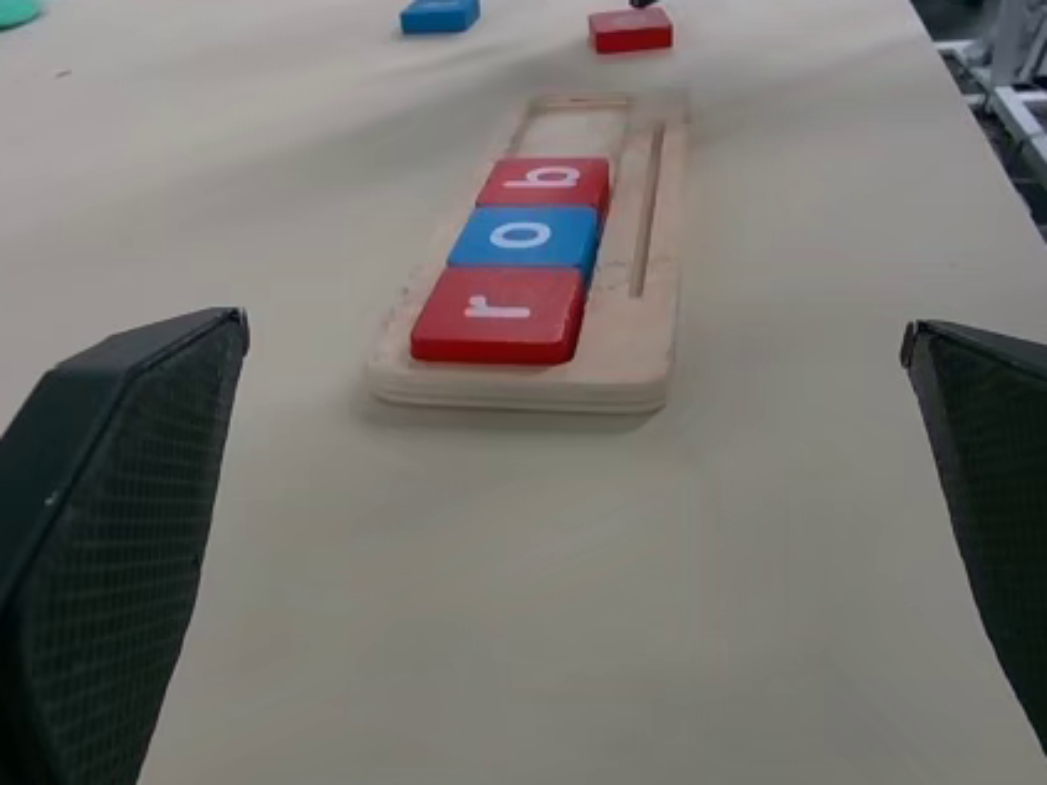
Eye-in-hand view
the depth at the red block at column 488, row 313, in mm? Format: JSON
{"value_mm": 199}

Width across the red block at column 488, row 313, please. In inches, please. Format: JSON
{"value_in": 1.3}

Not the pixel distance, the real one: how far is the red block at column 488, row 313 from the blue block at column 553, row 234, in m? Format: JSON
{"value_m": 0.037}

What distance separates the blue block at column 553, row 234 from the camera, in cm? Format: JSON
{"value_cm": 22.7}

